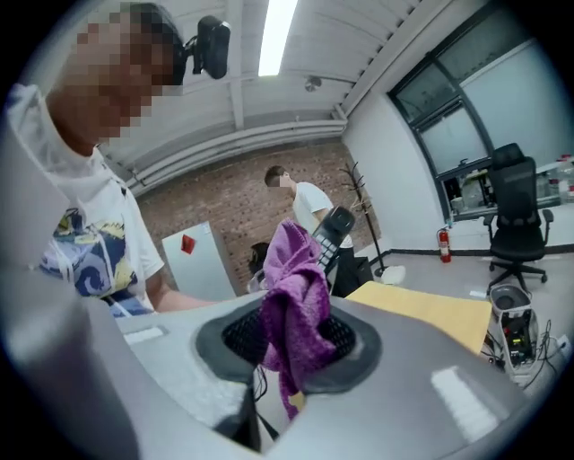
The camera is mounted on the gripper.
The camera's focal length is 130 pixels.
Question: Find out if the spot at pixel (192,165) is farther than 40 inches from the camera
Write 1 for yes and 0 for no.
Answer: 1

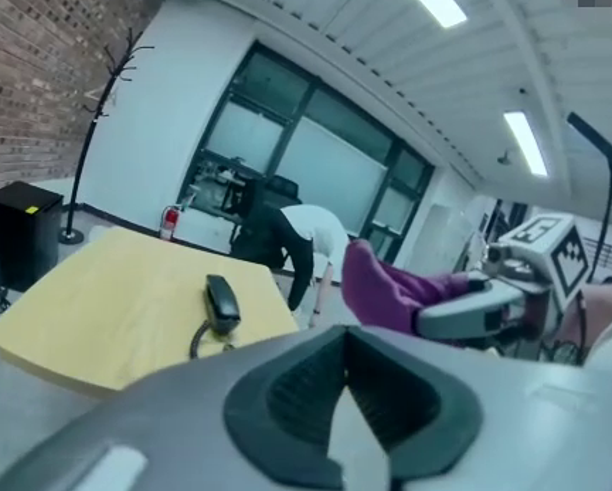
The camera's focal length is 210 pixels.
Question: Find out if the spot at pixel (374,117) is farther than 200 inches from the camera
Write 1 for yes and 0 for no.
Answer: 0

